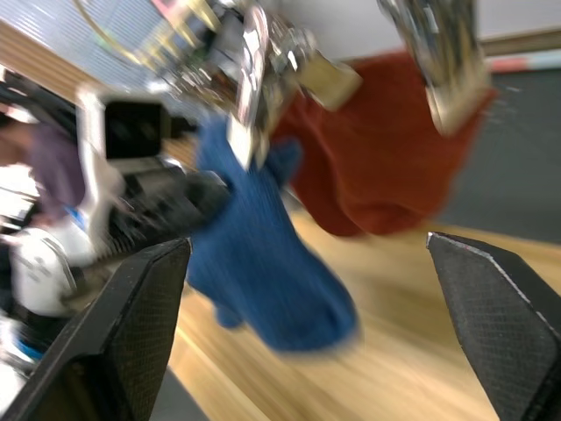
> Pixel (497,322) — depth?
About 0.072 m.
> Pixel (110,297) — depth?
About 0.068 m.
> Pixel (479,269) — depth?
About 0.079 m.
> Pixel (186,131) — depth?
About 0.228 m.
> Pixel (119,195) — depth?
About 0.199 m.
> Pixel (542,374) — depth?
About 0.060 m.
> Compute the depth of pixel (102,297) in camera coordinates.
About 0.069 m.
